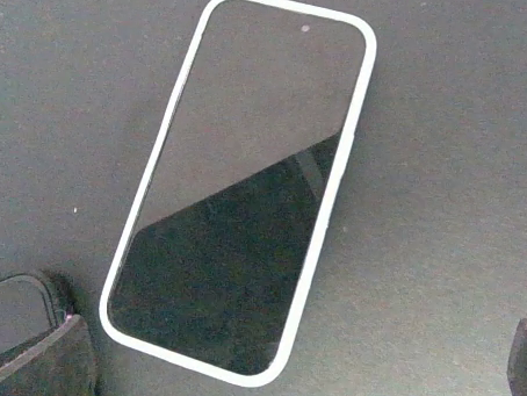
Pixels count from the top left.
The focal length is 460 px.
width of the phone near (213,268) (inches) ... 3.0
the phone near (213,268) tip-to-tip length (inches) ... 6.0
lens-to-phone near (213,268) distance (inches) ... 6.9
